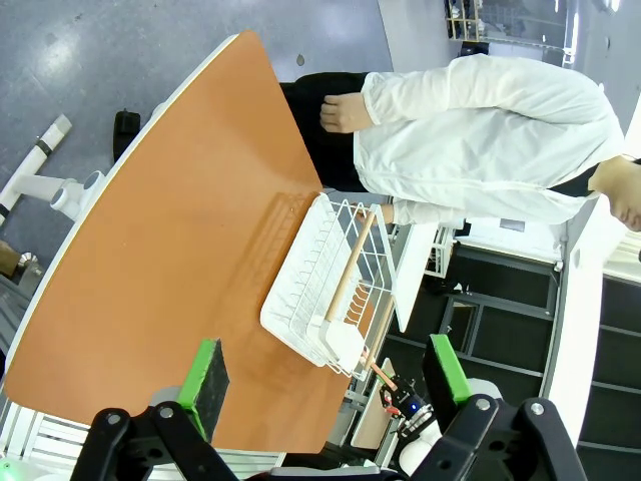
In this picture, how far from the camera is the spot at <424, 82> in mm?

~638 mm

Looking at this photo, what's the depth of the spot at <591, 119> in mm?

~548 mm

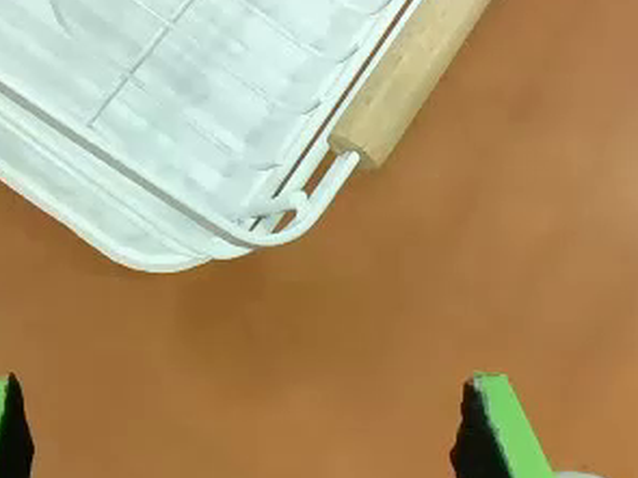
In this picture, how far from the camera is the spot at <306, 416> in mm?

~314 mm

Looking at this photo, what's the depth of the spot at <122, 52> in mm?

~302 mm

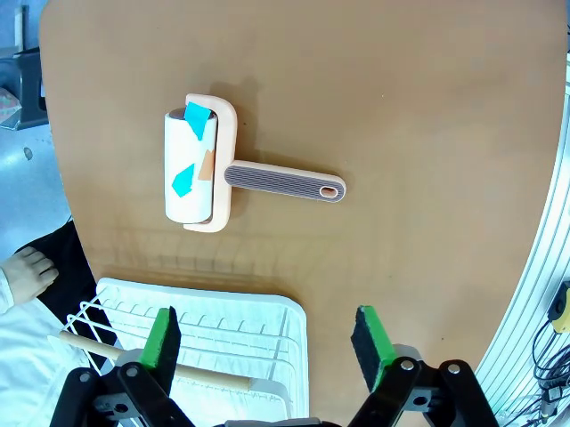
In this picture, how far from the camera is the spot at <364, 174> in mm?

~306 mm

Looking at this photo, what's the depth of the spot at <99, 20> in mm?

~268 mm

